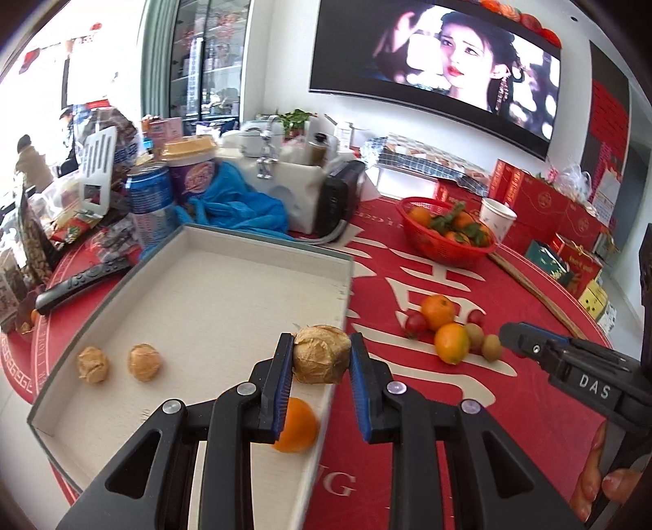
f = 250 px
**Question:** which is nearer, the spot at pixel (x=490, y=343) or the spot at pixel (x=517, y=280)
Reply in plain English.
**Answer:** Should be the spot at pixel (x=490, y=343).

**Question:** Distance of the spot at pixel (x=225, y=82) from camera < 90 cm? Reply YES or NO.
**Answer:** NO

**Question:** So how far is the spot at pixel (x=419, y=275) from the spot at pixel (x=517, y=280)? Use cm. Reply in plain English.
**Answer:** Estimated: 20.0 cm.

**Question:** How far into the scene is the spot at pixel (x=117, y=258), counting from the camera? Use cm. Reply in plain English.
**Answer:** Depth: 24.4 cm.

